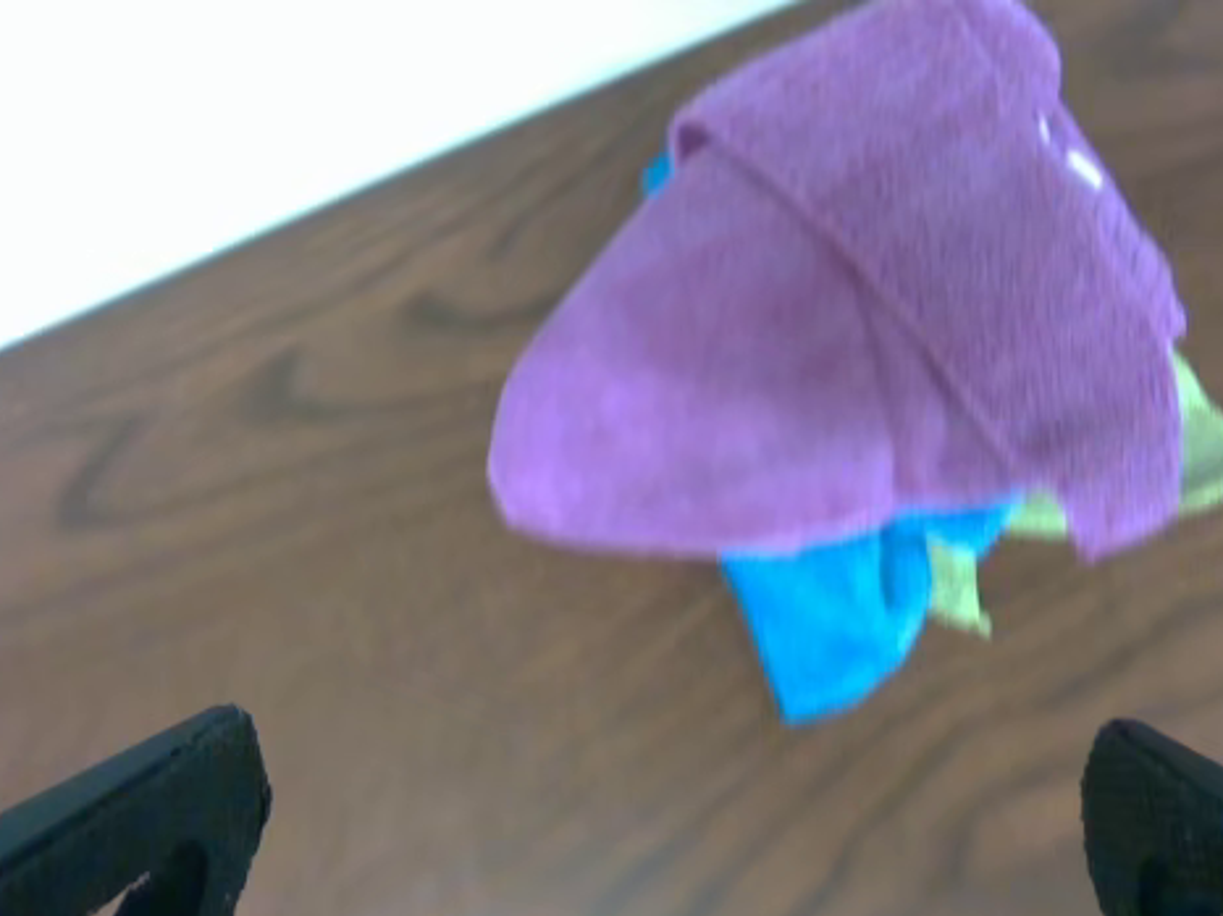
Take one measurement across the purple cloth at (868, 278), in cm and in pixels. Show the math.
Physical size ≈ 18.3 cm
Opposite edges: (581, 278), (1169, 278)
Apparent size = 1169 - 581 = 588 px
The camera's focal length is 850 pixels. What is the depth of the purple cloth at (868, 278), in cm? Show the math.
Depth = focal length · physical size / apparent size = 850 · 18.3 / 588 = 26.5 cm
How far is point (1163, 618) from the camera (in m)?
0.287
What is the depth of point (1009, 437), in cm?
24.0
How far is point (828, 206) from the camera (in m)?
0.257
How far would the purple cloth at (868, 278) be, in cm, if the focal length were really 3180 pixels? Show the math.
Depth = focal length · physical size / apparent size = 3180 · 18.3 / 588 = 99.0 cm
